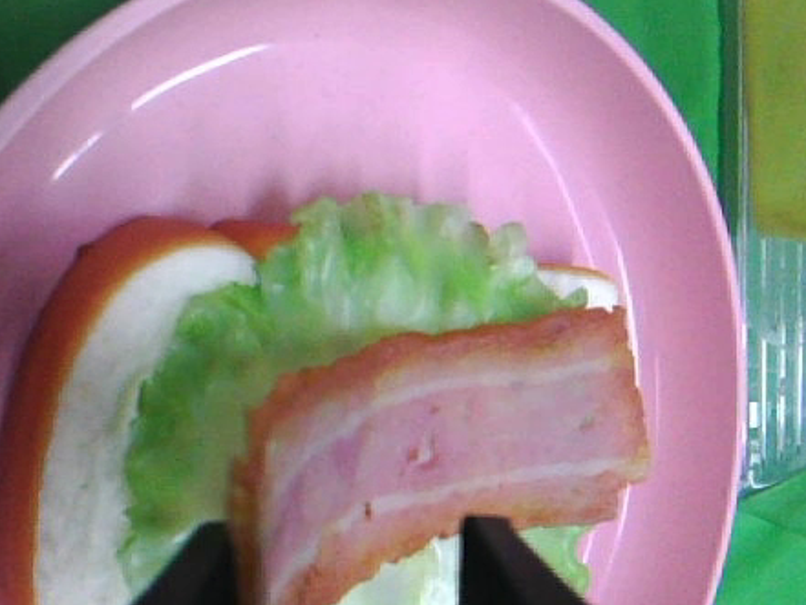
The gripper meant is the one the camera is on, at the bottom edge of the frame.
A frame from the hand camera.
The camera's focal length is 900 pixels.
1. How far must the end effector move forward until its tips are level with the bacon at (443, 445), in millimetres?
around 54 mm
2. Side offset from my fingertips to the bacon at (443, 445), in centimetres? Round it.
right by 2 cm
